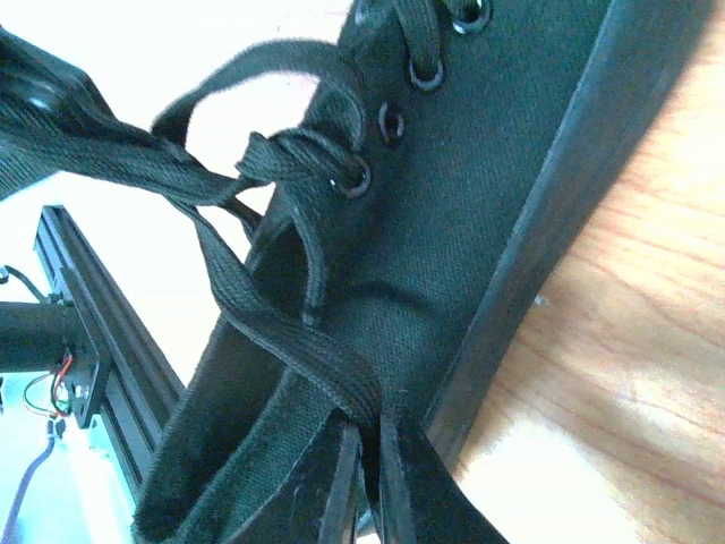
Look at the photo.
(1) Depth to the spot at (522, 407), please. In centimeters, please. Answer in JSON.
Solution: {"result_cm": 12}
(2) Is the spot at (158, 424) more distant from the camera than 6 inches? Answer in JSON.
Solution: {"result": true}
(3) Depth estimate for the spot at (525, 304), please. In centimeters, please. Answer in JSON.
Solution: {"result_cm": 11}
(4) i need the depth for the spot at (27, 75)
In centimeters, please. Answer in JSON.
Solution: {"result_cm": 9}
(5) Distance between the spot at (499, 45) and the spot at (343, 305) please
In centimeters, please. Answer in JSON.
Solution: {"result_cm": 7}
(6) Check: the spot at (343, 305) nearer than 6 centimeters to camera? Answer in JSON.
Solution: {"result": false}
